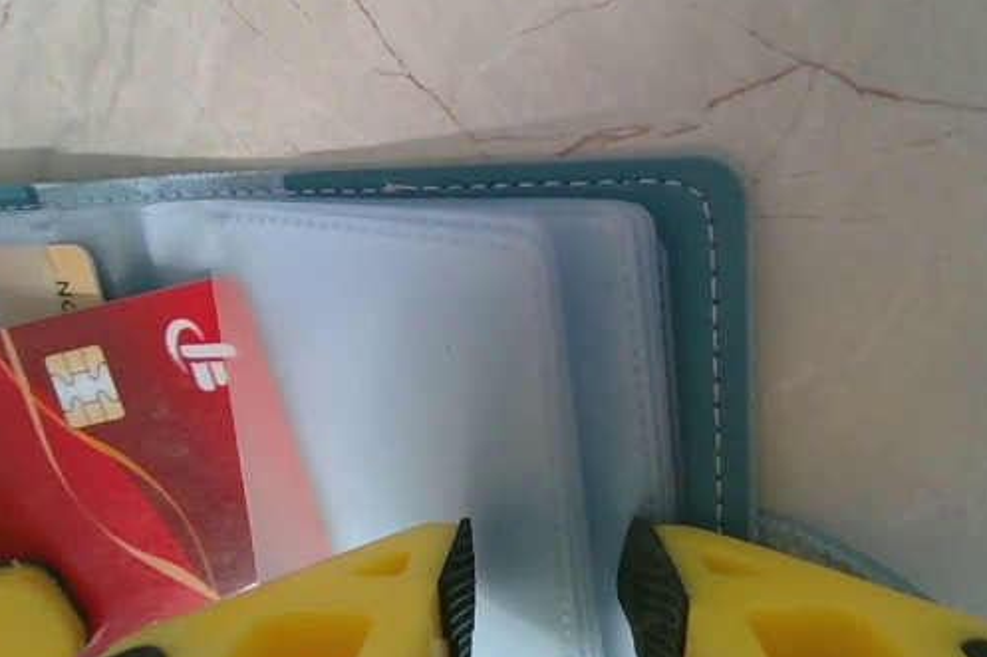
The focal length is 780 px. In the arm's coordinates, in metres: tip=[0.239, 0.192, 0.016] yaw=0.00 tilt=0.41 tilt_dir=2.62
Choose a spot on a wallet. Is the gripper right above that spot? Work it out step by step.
Wallet: pixel (507, 344)
Where the gripper would land: (558, 560)
Error right in the image ≈ -0.006 m
Error up in the image ≈ 0.027 m
Image right, in the arm's axes = (cos(yaw), sin(yaw)) = (cos(0.00), sin(0.00)) = (1.000, 0.000)
Image up, in the arm's axes = (-sin(yaw), cos(yaw)) = (0.000, 1.000)
Move = error right · image right + error up · image up = -0.006 · (1.000, 0.000) + 0.027 · (0.000, 1.000) = (-0.006, 0.027) m
Target = tip + move = (0.239, 0.192) + (-0.006, 0.027) = (0.233, 0.219) m
Length of the move = √((-0.006)² + 0.027²) = 0.028 m
Lined up (within 0.02 m)? 0.028 ≥ 0.02, so no
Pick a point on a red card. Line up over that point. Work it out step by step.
Red card: pixel (88, 435)
Where the gripper would land: (558, 560)
Error right in the image ≈ -0.067 m
Error up in the image ≈ 0.009 m
Image right, in the arm's axes = (cos(yaw), sin(yaw)) = (cos(0.00), sin(0.00)) = (1.000, 0.000)
Image up, in the arm's axes = (-sin(yaw), cos(yaw)) = (0.000, 1.000)
Move = error right · image right + error up · image up = -0.067 · (1.000, 0.000) + 0.009 · (0.000, 1.000) = (-0.067, 0.009) m
Target = tip + move = (0.239, 0.192) + (-0.067, 0.009) = (0.172, 0.201) m
Length of the move = √((-0.067)² + 0.009²) = 0.068 m
Lined up before moving (within 0.02 m)? 0.068 ≥ 0.02, so no
